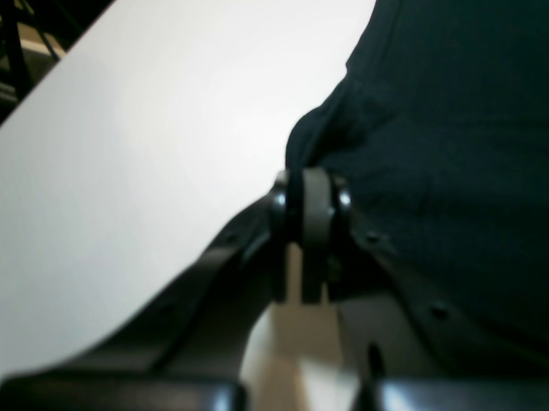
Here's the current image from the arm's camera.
<question>Say which is nearer to the lens: the spot at pixel (112, 299) or the spot at pixel (517, 303). Tell me briefly.</question>
<answer>The spot at pixel (517, 303) is closer.</answer>
<question>Checking: how far is the spot at pixel (112, 299) from the spot at pixel (517, 303) (inches)? Tell me briefly.</question>
<answer>They're about 8.4 inches apart.</answer>
<question>Can you tell if the spot at pixel (212, 60) is more than 20 inches away from the camera? Answer yes or no.</question>
<answer>No.</answer>
